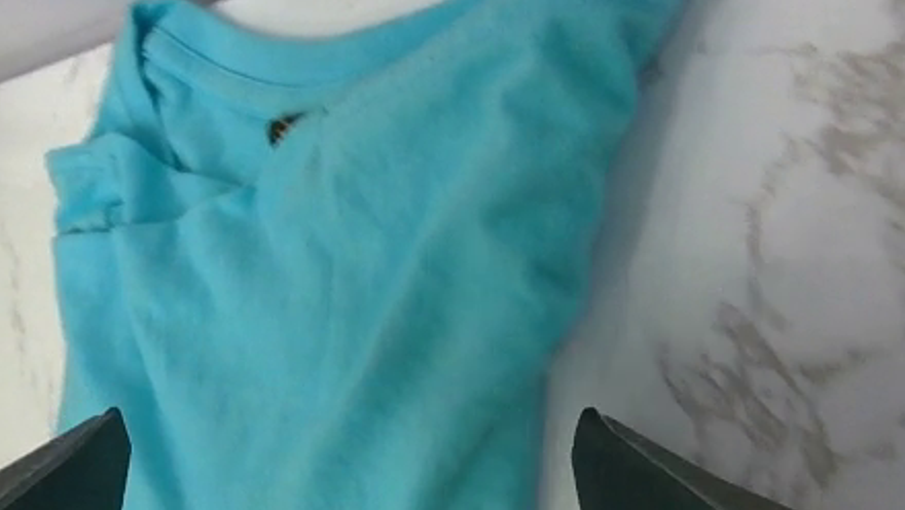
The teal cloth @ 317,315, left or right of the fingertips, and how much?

left 8 mm

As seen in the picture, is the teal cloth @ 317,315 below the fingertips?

no

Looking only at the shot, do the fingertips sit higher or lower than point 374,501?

higher

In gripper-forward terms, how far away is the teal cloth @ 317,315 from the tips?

50 mm

